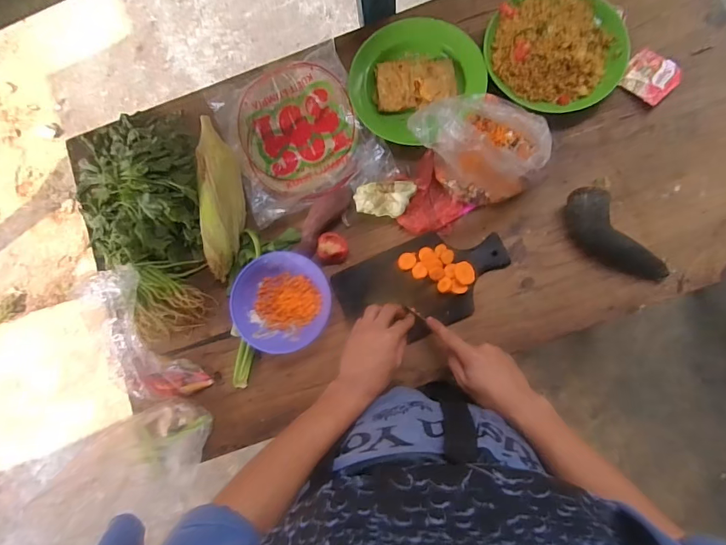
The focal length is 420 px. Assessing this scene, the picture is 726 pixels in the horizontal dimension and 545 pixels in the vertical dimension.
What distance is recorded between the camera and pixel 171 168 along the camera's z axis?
0.646 meters

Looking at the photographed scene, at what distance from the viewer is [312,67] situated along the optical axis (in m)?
0.710

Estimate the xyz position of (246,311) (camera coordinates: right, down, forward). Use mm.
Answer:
(-180, 60, 639)

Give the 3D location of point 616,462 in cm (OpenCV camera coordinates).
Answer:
(90.0, 67.6, 148.2)

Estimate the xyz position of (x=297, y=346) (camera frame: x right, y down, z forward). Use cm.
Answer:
(-10.2, 11.4, 64.1)

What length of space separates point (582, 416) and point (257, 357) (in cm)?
125.6

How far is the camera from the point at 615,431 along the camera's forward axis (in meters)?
1.503

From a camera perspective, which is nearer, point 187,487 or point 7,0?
point 187,487

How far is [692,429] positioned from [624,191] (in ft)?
4.270

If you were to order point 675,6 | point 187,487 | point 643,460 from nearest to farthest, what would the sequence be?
point 187,487 < point 675,6 < point 643,460

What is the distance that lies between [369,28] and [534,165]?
0.413m

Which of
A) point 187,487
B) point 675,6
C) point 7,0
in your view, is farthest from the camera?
point 7,0

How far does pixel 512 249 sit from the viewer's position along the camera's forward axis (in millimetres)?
658

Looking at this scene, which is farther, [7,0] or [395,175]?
[7,0]

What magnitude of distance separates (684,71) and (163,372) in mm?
980

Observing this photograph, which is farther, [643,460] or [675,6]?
[643,460]

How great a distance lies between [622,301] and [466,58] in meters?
0.462

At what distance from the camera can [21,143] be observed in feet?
6.262

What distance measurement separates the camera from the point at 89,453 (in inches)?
21.72

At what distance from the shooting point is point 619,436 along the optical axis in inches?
59.03

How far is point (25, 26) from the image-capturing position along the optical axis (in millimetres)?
1950

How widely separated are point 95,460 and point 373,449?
0.388 m

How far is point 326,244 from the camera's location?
65.1cm
